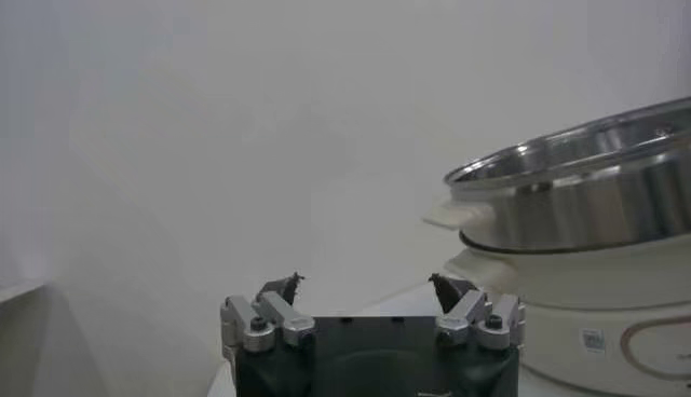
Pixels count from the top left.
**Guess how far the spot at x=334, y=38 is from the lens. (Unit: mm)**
I'd estimate 614 mm.

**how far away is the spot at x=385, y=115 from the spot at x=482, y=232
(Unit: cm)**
Best guess: 34.9 cm.

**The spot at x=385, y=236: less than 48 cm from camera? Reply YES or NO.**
NO.

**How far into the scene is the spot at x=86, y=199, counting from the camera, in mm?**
Its depth is about 609 mm.

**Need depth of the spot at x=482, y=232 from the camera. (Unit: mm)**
It's about 357 mm away.

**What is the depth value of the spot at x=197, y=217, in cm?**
Close to 63.5 cm.

